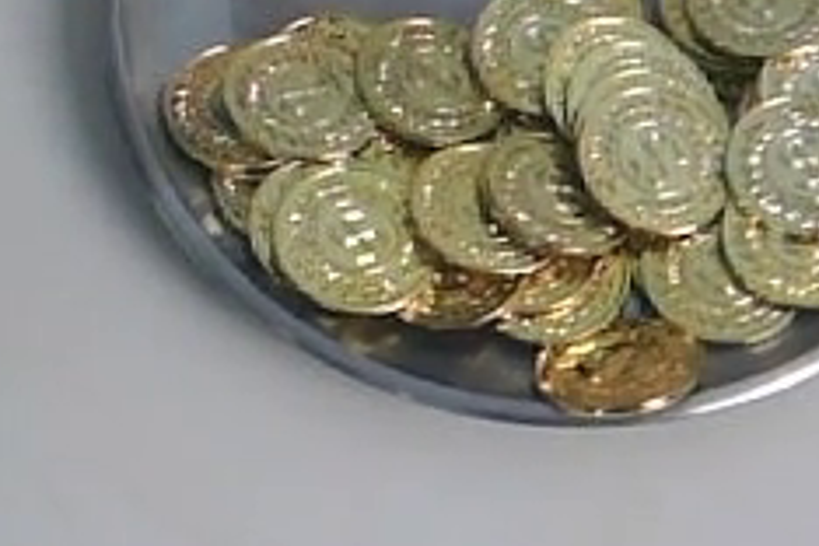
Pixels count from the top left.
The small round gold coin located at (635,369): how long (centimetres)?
~3 cm
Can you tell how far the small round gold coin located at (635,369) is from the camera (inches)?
~14 in
